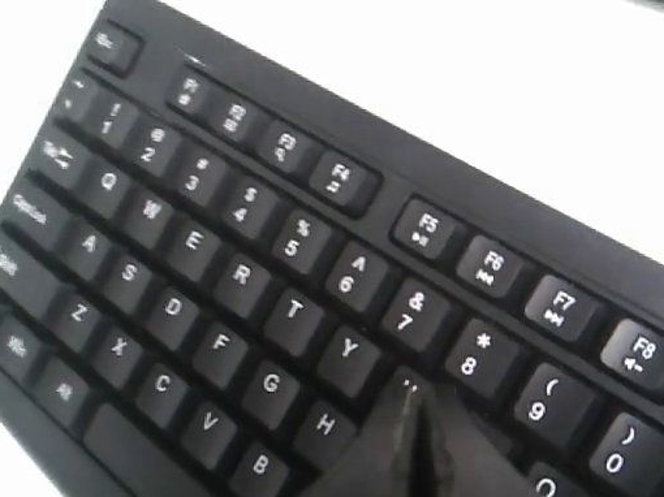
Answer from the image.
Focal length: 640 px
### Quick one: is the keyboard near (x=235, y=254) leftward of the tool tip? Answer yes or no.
yes

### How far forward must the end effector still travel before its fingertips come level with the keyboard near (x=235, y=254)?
Something like 7.1 centimetres.

